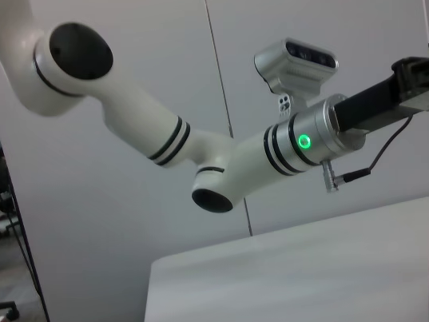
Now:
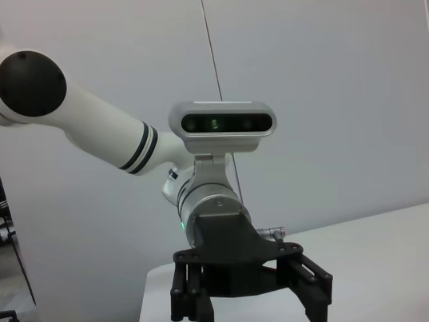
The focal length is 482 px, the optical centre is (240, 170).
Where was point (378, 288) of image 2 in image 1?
[375, 278]
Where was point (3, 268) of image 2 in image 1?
[2, 260]
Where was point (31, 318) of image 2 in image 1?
[31, 309]
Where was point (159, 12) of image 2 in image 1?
[163, 8]
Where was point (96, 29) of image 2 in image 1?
[101, 25]
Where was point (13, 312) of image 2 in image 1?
[12, 303]
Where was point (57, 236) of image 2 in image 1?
[62, 227]
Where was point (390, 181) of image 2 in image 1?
[387, 175]
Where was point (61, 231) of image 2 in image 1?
[66, 222]
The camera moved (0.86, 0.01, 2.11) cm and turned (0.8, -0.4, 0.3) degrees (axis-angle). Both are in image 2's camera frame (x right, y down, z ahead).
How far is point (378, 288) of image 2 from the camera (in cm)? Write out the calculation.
In image 1: (375, 278)
Lens distortion: small
Corrected for the turn = (375, 278) rotated by (-0.8, 0.4, -0.3) degrees = (380, 285)
Shift in y = 285 − 288 = -3 px, too small to triangulate
Depth ≈ 62.8 cm
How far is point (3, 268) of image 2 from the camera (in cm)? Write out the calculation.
In image 1: (2, 260)
Lens distortion: small
Corrected for the turn = (2, 260) rotated by (-0.8, 0.4, -0.3) degrees = (6, 268)
Shift in x = 6 − 3 = 3 px, too small to triangulate
Depth ≈ 367.0 cm
